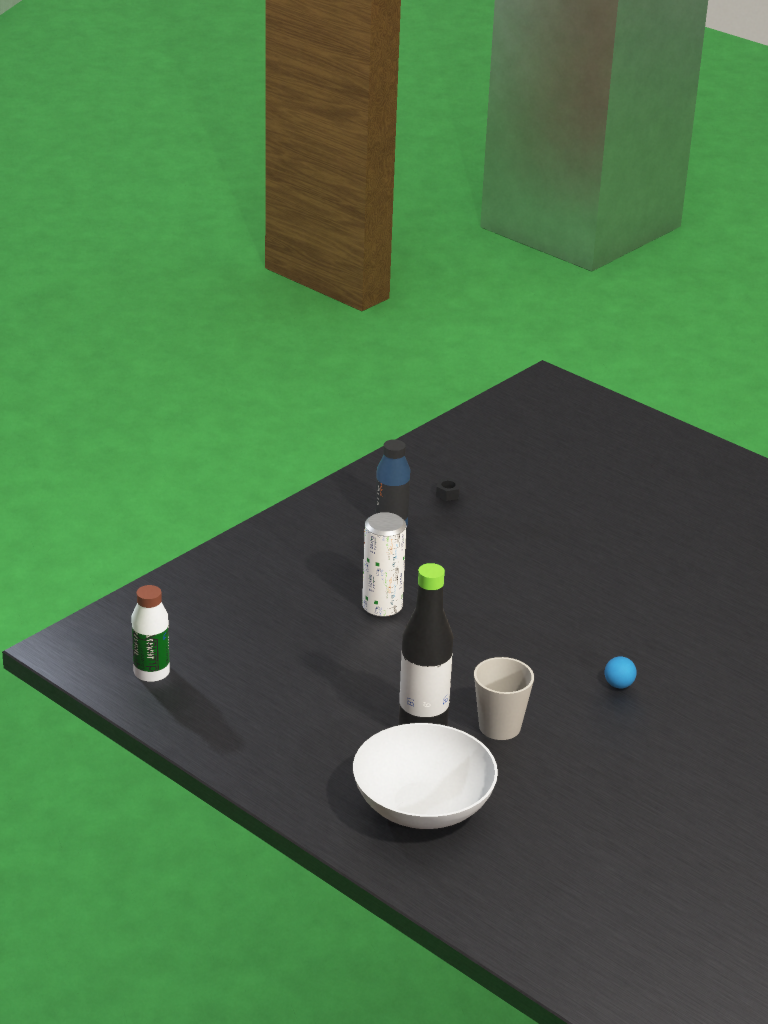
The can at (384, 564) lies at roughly 2.6 meters from the camera.
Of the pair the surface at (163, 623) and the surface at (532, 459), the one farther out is the surface at (532, 459).
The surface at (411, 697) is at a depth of 2.4 meters.
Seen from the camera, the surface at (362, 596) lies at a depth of 2.7 meters.
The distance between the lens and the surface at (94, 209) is 5.9 meters.
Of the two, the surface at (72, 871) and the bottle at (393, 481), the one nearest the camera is the bottle at (393, 481).
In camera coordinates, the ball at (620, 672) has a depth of 2.5 meters.
